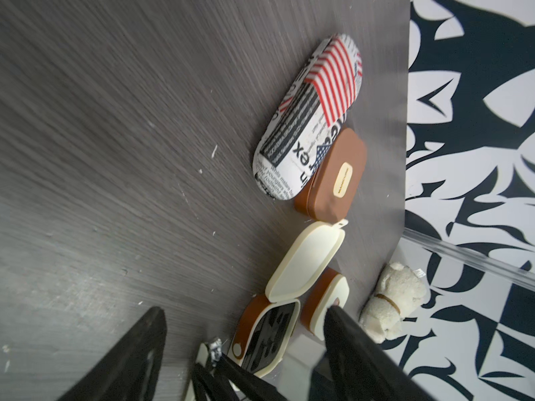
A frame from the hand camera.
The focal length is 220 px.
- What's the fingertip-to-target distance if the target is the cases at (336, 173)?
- 21.7 cm
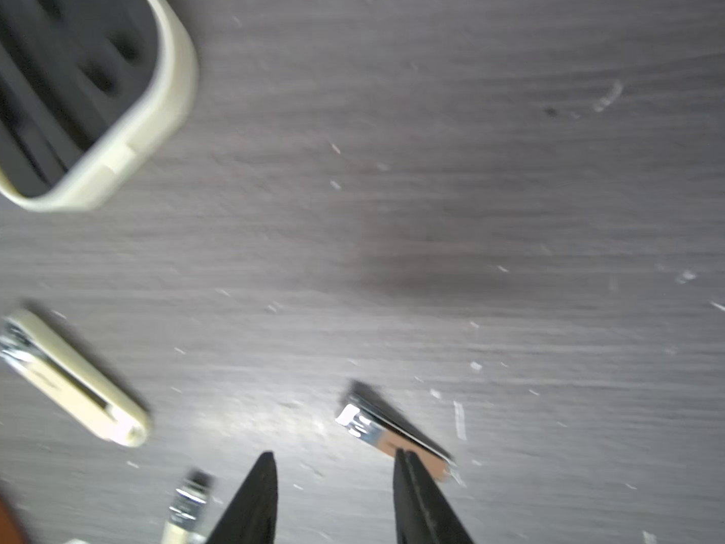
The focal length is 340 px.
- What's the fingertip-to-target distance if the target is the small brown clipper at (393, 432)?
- 7.1 cm
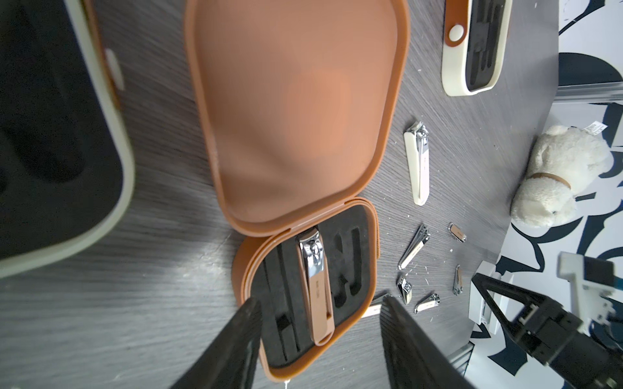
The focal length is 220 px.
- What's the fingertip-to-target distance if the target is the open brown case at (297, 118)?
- 8.0 cm
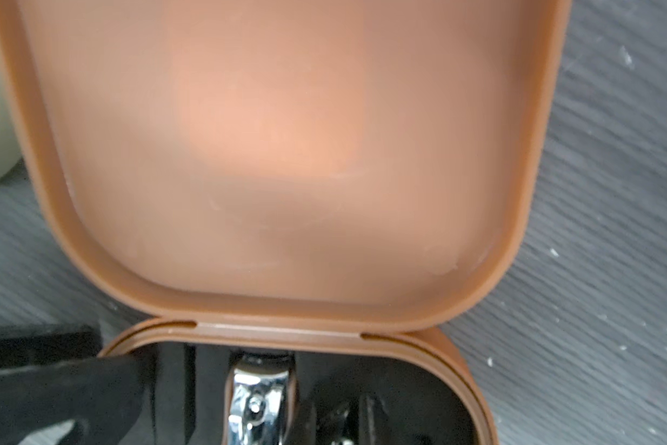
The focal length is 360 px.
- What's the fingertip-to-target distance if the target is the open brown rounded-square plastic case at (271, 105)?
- 7.5 cm
